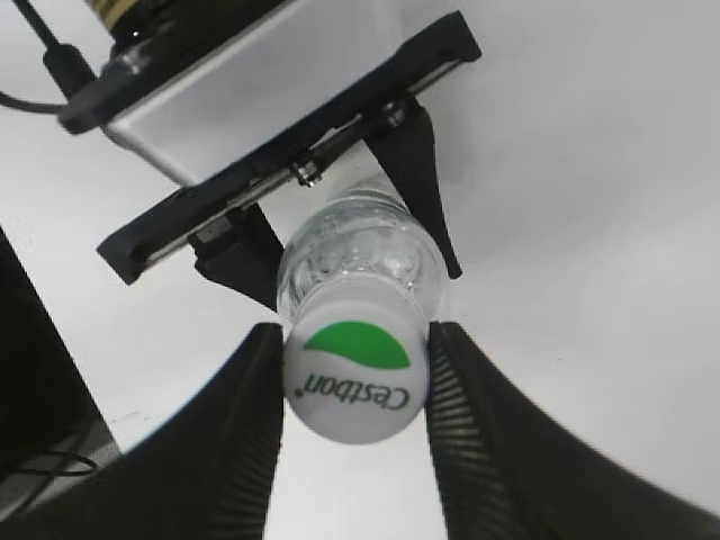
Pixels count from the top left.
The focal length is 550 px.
For the white cap, the width is 2.9 cm.
